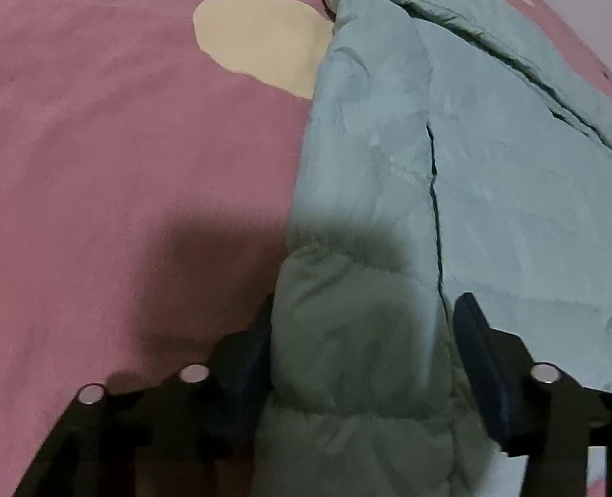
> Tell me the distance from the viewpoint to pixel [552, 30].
53.5 centimeters
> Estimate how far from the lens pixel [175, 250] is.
11.6 centimeters
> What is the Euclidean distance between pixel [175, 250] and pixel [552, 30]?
82.0 centimeters
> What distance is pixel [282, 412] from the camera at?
9.7 centimeters
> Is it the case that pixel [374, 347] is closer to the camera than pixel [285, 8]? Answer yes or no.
yes
